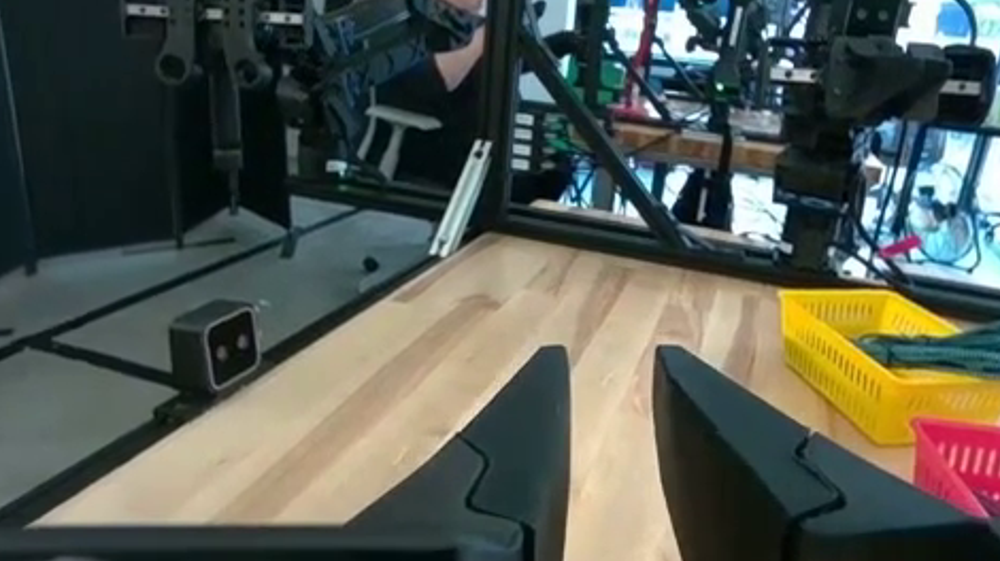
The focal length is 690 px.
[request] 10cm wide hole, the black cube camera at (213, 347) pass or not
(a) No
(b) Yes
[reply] (b) Yes
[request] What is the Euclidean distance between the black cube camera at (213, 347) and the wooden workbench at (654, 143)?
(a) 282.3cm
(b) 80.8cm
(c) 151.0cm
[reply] (c) 151.0cm
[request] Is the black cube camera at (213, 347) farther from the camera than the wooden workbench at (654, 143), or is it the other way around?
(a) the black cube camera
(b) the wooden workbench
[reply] (b) the wooden workbench
